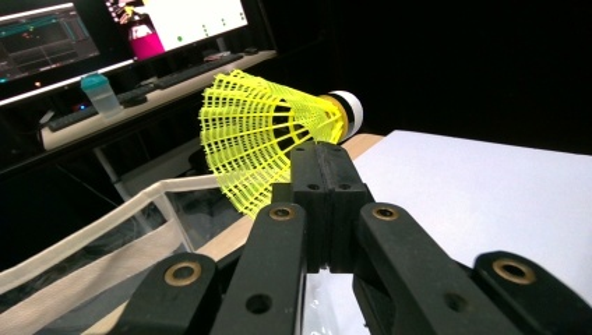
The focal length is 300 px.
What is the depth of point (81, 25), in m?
1.25
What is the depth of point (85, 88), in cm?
105.6
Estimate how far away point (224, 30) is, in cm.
157.6
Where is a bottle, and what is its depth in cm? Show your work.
Location: (101, 95)
Opposite edges: (91, 100), (112, 89)
Size in the image = √((112 - 91)² + (100 - 89)²) = 24 px
Real size ≈ 8.1 cm
Depth = focal length · real size / size in the image = 300 · 8.1 / 24 = 101.2 cm
